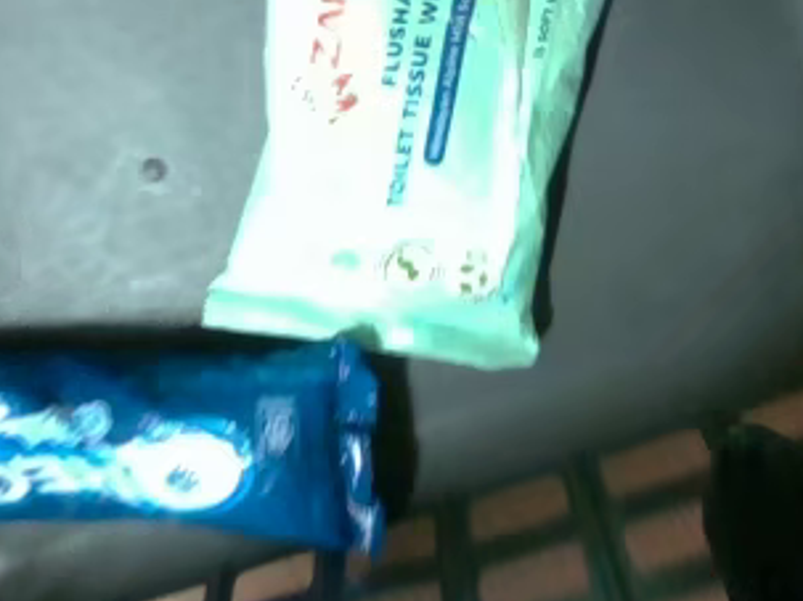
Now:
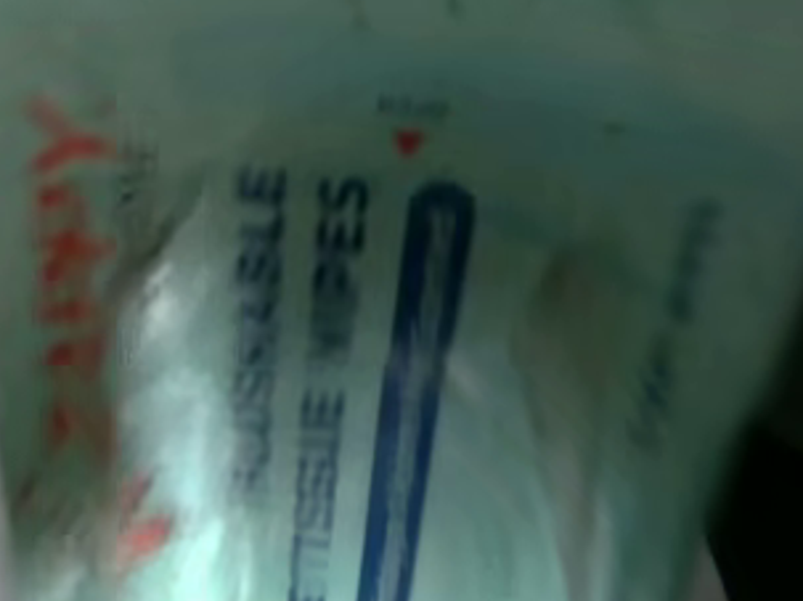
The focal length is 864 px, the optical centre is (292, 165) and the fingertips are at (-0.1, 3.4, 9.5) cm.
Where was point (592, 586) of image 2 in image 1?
[521, 121]
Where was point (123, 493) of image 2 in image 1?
[339, 82]
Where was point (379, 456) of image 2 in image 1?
[442, 63]
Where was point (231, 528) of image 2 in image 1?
[380, 99]
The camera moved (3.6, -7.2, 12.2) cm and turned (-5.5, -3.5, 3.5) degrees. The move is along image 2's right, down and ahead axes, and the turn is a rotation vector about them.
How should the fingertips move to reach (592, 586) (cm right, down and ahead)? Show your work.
Same point in image 1: (521, 121)
Lens distortion: small
Without the rotation = (521, 121) rotated by (5.5, 3.5, -3.5) degrees = (575, 20)
Shift in y = 20 - 586 = -566 px
Pixels from centre = 20 - 165 = -145 px
Depth = (focal length * move down - pixels from centre * move ahead) / shift = (864 * (-7.2) - (-145) * 12.2) / (-566) = (-6220.8 - (-1769)) / (-566) = -4451.8 / (-566) = 7.9 cm
Right of the camera = (x - centre x) * depth / focal length = (592 - 292) * 7.9 / 864 = 2.7 cm
Down from the camera = (y - centre y) * depth / focal length = (586 - 165) * 7.9 / 864 = 3.8 cm
Offset = (right, down, depth) - fingertips = (2.7, 3.8, 7.9) - (-0.1, 3.4, 9.5) = (2.8, 0.4, -1.6) cm
Between the fingers? maybe
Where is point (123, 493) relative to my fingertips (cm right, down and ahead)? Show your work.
Same point in image 1: (339, 82)
Lens distortion: small
Without the rotation = (339, 82) rotated by (5.5, 3.5, -3.5) degrees = (385, -8)
Shift in y = -8 - 493 = -501 px
Pixels from centre = -8 - 165 = -173 px
Depth = (focal length * move down - pixels from centre * move ahead) / shift = (864 * (-7.2) - (-173) * 12.2) / (-501) = (-6220.8 - (-2110.6)) / (-501) = -4110.2 / (-501) = 8.2 cm
Right of the camera = (x - centre x) * depth / focal length = (123 - 292) * 8.2 / 864 = -1.6 cm
Down from the camera = (y - centre y) * depth / focal length = (493 - 165) * 8.2 / 864 = 3.1 cm
Offset = (right, down, depth) - fingertips = (-1.6, 3.1, 8.2) - (-0.1, 3.4, 9.5) = (-1.5, -0.3, -1.3) cm
Between the fingers? yes
